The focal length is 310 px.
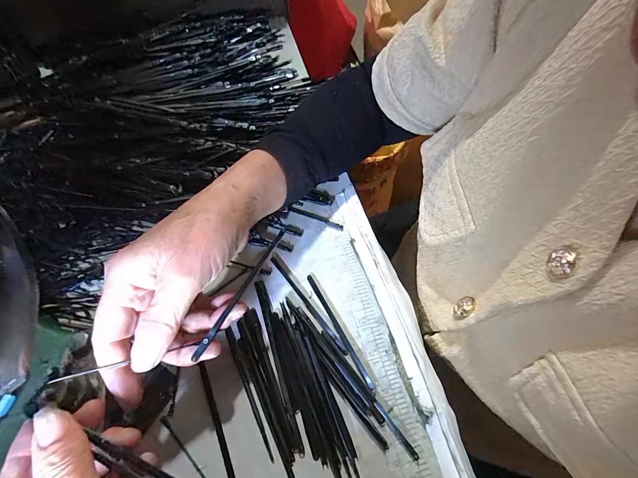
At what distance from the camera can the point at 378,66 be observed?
0.902 feet

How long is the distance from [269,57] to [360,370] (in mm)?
404

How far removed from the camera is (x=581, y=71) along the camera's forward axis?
0.143 metres

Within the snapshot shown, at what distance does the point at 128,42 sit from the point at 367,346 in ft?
1.576

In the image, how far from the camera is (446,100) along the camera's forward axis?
241 mm

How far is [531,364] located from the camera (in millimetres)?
194

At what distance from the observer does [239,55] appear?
410 mm

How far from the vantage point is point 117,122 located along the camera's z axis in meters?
0.333

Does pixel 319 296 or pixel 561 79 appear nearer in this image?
pixel 561 79

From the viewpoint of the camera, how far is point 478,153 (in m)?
0.198

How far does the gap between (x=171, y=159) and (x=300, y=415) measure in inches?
9.77

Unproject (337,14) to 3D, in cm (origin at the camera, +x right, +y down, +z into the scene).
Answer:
(5.0, -61.6, 82.1)

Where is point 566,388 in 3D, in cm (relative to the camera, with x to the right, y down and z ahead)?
(13.5, 8.1, 17.0)

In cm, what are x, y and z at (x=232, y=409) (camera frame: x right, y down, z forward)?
(-6.1, 12.0, 22.6)

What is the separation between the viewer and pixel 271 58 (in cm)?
41.5

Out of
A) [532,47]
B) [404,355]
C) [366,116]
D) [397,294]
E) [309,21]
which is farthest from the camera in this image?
[309,21]

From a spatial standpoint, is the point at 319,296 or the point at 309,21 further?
the point at 309,21

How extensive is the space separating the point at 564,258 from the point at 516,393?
96 mm

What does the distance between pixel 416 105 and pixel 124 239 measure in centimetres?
28.7

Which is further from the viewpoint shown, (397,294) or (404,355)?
(397,294)

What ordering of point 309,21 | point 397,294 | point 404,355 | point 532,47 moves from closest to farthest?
point 532,47
point 404,355
point 397,294
point 309,21

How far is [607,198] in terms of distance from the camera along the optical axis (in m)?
0.147

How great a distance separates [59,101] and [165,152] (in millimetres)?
198
